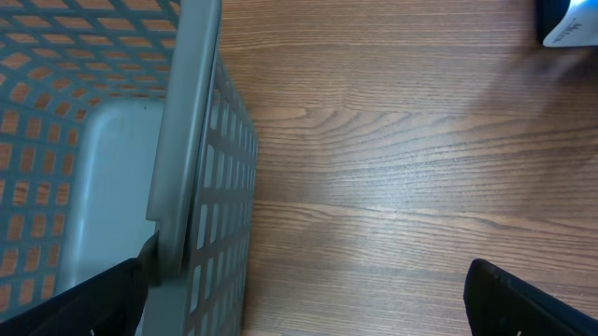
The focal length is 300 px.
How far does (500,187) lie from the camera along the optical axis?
1.180 ft

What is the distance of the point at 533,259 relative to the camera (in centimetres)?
34.8

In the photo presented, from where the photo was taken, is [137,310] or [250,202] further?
[250,202]

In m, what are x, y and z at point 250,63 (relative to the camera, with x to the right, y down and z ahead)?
(-0.067, -0.143, 0.407)

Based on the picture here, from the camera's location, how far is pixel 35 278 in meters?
0.32

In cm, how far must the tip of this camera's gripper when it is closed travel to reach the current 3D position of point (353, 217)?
28.6

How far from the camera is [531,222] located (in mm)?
352

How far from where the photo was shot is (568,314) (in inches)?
2.43

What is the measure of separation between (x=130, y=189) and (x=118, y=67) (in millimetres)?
152

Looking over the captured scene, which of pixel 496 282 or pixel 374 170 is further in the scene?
pixel 374 170

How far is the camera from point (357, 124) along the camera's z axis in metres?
0.38

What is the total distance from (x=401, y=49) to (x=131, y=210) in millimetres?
397

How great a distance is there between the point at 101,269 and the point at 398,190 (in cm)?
37.7

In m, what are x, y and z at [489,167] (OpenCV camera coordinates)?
(0.227, -0.002, 0.363)

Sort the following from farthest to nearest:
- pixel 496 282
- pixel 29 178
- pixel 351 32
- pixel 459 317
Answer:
pixel 351 32
pixel 459 317
pixel 29 178
pixel 496 282

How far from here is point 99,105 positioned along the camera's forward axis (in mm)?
383

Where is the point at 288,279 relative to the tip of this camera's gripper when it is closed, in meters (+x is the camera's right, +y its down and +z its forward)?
(-0.014, 0.102, 0.277)

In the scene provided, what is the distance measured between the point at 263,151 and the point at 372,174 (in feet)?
0.46

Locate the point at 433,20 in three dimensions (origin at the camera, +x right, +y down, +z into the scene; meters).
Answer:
(0.171, -0.193, 0.388)

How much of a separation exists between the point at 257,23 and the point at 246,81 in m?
0.08

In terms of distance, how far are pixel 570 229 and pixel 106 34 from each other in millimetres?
514

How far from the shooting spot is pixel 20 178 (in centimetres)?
29.6

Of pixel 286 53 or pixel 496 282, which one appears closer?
pixel 496 282

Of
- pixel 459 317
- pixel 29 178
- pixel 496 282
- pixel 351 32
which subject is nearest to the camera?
pixel 496 282

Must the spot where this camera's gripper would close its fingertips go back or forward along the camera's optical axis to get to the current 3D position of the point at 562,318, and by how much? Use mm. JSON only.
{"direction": "back", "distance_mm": 35}

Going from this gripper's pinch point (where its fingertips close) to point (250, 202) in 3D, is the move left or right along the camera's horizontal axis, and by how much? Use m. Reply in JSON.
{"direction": "left", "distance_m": 0.058}

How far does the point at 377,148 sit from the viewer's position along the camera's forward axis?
378mm
